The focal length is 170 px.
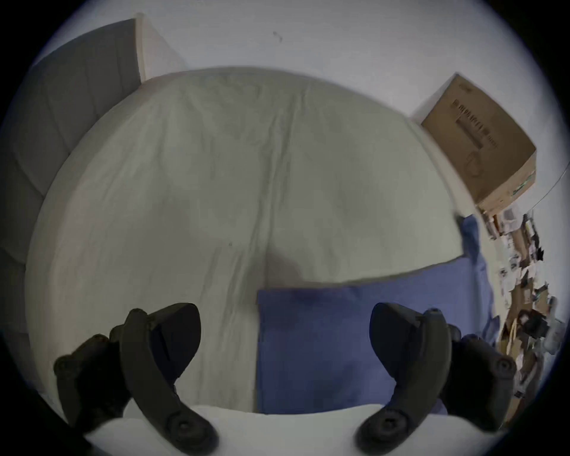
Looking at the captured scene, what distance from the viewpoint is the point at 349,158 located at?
0.879 ft

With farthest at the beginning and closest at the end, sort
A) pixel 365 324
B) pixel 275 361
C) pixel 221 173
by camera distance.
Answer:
pixel 221 173 > pixel 365 324 > pixel 275 361

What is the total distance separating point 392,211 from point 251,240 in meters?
0.22

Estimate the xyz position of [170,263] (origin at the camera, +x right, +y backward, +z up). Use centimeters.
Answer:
(-11.5, -14.1, -3.5)

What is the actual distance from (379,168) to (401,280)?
210 mm

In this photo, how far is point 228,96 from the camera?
0.31 m

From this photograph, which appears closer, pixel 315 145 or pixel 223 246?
pixel 223 246

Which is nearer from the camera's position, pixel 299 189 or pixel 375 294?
pixel 375 294

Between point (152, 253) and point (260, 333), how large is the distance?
135 millimetres

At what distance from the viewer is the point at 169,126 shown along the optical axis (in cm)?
22.9

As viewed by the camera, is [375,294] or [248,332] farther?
[375,294]

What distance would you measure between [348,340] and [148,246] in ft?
0.76

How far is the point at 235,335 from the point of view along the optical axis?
127 mm

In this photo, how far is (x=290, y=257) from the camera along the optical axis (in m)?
0.17

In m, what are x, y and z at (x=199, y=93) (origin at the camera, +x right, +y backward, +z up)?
(-0.219, -0.301, 0.343)

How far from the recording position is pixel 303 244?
179 millimetres

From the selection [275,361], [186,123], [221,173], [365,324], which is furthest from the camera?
[186,123]

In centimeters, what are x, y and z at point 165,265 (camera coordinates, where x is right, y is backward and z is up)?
(-12.0, -13.9, -3.7)

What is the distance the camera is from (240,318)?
0.442 ft

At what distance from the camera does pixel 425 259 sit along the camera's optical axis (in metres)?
0.21

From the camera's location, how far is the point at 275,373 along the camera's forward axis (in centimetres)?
11.5

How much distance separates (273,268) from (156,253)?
12.4cm

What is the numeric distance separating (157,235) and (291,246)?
0.15 metres
